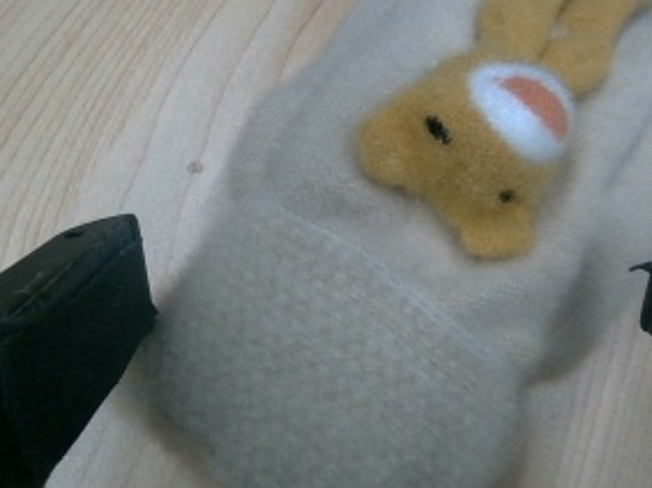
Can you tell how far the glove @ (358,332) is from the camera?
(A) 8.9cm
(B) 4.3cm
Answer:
A
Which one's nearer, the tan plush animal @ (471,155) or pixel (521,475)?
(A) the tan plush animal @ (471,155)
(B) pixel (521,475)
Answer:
A
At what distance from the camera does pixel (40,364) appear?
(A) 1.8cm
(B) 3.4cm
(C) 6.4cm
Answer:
C
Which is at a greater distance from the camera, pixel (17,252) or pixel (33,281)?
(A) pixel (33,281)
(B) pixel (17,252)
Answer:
B
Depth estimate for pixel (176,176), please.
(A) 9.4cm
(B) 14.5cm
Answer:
B
